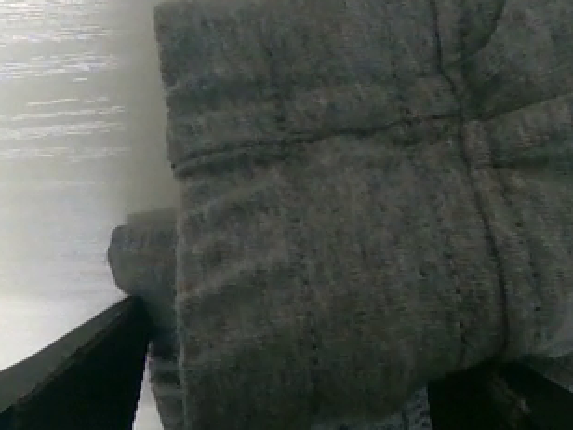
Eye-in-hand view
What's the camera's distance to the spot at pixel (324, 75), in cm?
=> about 11.6 cm
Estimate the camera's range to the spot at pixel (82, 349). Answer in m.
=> about 0.111 m
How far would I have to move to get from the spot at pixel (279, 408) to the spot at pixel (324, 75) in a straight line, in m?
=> about 0.053 m
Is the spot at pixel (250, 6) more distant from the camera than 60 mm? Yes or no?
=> yes
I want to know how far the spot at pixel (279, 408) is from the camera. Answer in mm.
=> about 113 mm
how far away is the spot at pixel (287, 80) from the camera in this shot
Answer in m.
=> about 0.117 m
